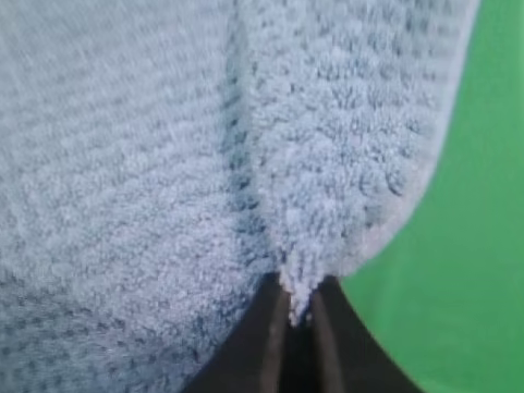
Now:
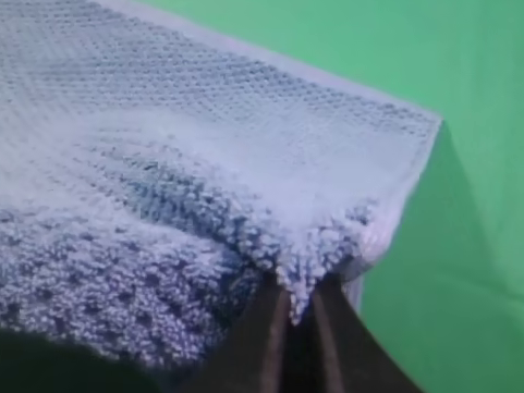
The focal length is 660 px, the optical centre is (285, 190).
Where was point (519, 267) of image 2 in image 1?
out of view
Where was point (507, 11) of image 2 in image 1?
out of view
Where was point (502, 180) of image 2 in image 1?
out of view
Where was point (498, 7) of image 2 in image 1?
out of view
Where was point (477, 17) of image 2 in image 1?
out of view
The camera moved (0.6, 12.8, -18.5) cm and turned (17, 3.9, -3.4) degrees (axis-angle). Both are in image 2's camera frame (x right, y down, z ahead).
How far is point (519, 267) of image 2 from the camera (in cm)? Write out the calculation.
Match in image 1: out of view, so can't triangulate
Estimated depth: about 41.7 cm
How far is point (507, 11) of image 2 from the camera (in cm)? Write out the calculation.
Match in image 1: out of view, so can't triangulate
Estimated depth: about 50.0 cm
